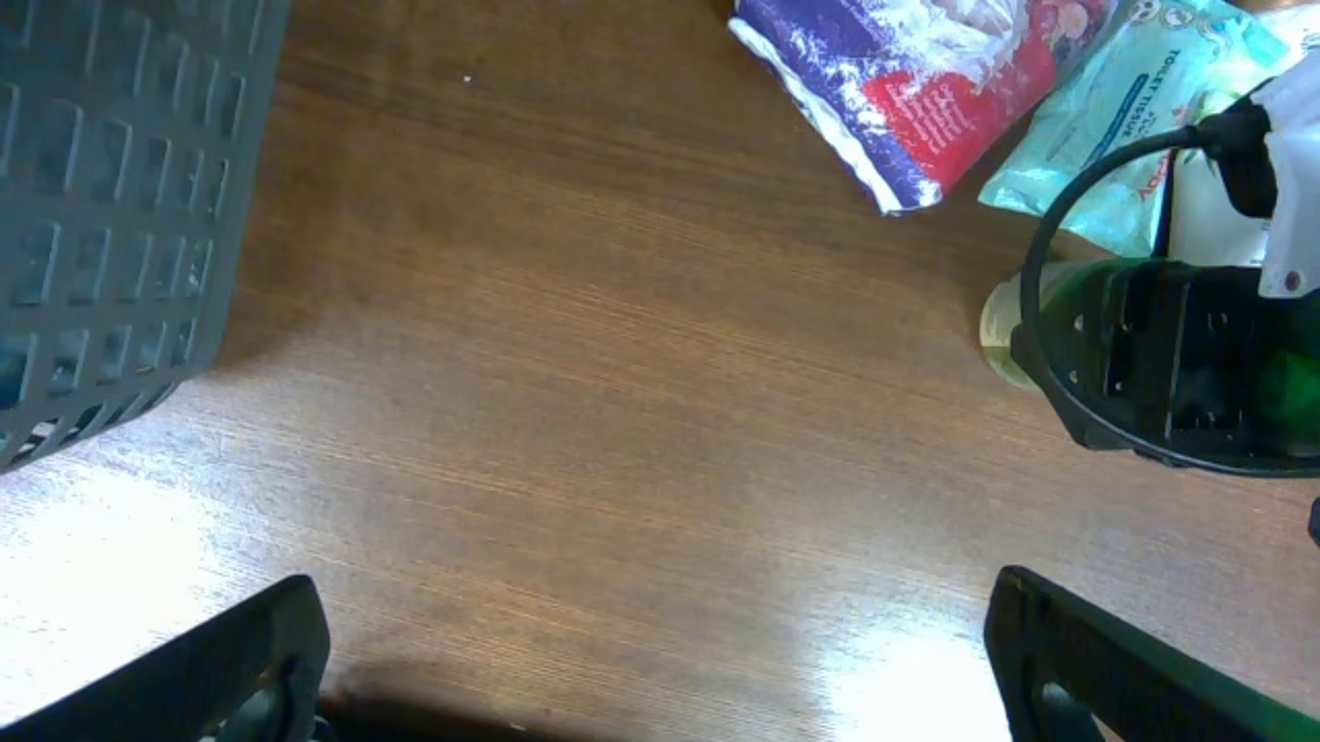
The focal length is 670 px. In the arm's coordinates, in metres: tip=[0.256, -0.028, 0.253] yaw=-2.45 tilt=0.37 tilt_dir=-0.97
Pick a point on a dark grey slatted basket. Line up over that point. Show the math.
Dark grey slatted basket: at (135, 79)
Where the gripper would land: (642, 394)
Gap right in the image ~ -0.177 m
Gap up in the image ~ 0.122 m
Image right, in the arm's axes = (cos(yaw), sin(yaw)) = (cos(-2.45), sin(-2.45)) = (-0.770, -0.638)
Image up, in the arm's axes = (-sin(yaw), cos(yaw)) = (0.638, -0.770)
Move = gap right * image right + gap up * image up = -0.177 * (-0.770, -0.638) + 0.122 * (0.638, -0.770) = (0.214, 0.019) m
New position = tip + move = (0.256, -0.028) + (0.214, 0.019) = (0.470, -0.009) m
Distance to move = sqrt(0.214**2 + 0.019**2) = 0.215 m
Lined up to begin with (within 0.02 m)? 0.215 >= 0.02, so no
